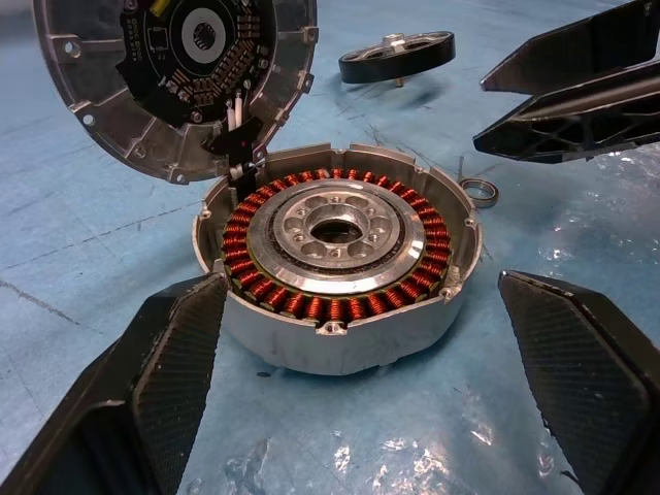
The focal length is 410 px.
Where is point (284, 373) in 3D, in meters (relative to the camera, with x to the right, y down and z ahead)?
(-0.014, 0.040, 0.130)

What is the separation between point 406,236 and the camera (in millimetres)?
137

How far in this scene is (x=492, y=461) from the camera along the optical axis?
0.11 meters

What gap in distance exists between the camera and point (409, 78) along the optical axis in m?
0.31

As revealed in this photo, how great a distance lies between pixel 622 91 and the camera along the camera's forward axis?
130 mm

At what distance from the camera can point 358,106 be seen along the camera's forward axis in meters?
0.28

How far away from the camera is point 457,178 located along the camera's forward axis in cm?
21.3

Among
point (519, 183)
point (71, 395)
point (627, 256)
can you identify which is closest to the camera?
point (71, 395)

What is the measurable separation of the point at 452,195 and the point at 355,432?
3.58 inches

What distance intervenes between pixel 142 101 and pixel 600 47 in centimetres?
19.9

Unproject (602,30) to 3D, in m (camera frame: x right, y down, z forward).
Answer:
(0.125, -0.099, 0.181)

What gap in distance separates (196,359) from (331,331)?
0.04 m

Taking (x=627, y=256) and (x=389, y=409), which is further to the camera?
(x=627, y=256)

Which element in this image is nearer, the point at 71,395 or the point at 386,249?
the point at 71,395

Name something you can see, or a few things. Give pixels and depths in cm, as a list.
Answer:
- spoked rotor (397, 57): 26.2 cm

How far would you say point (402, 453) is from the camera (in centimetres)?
11.2

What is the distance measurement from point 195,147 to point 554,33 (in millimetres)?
173

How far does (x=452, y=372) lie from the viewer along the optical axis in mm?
131
